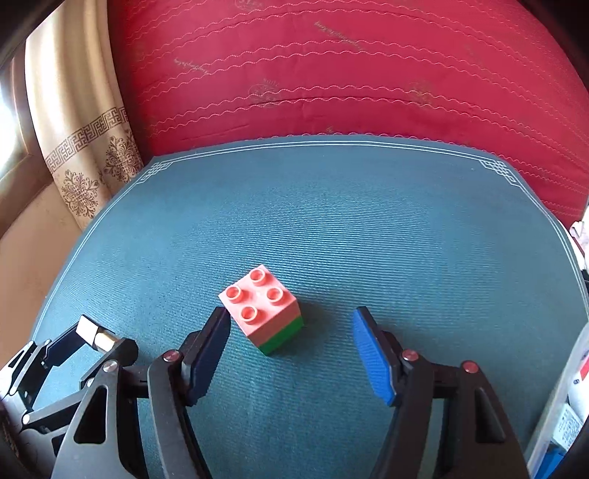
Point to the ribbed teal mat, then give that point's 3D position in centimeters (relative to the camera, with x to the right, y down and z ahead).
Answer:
(331, 221), at (3.8, -2.8, 20.4)

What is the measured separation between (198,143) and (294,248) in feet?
1.42

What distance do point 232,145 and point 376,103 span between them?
0.960 feet

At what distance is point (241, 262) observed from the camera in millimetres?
186

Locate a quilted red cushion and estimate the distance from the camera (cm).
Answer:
(331, 74), 32.6 cm

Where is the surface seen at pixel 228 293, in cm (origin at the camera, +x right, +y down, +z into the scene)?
(-3.3, 2.2, 11.6)

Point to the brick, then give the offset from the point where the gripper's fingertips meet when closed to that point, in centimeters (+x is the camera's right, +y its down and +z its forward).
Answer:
(263, 308), offset (-1.4, -0.9, -2.0)

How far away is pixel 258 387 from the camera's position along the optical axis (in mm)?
117

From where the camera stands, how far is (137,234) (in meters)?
0.24

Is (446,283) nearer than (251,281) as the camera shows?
No

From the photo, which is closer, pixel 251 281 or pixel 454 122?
pixel 251 281

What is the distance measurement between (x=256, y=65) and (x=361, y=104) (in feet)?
0.73

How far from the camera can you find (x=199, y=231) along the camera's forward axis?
0.22 meters

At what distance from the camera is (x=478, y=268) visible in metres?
0.14

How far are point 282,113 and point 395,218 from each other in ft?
1.11

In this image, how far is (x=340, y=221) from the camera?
0.663 feet

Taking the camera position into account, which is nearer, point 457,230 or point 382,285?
point 382,285

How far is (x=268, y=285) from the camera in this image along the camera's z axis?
0.12 meters

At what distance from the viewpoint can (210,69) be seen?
34.1 centimetres

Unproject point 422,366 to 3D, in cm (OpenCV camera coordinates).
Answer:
(4.9, 4.2, 6.6)
